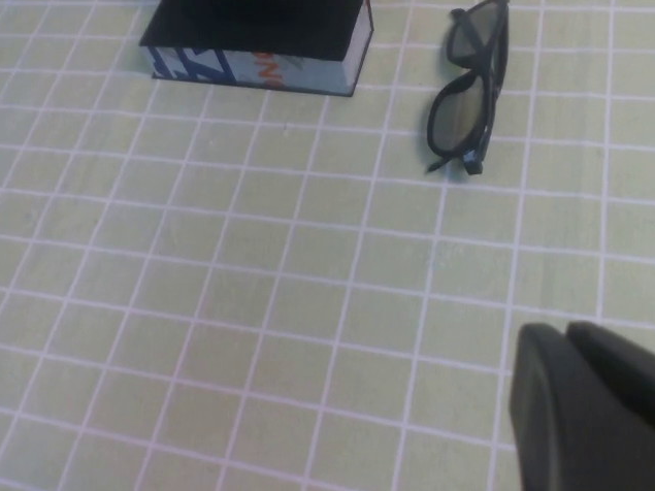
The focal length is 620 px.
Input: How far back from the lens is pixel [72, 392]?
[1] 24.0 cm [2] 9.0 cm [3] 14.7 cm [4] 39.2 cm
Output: 4
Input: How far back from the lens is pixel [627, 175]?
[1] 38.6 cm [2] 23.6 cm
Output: 1
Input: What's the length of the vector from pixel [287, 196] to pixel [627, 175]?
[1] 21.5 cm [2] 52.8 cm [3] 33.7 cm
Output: 1
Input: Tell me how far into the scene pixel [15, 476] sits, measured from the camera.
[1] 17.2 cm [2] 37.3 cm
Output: 2
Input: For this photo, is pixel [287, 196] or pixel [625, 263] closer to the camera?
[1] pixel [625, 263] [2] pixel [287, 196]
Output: 1
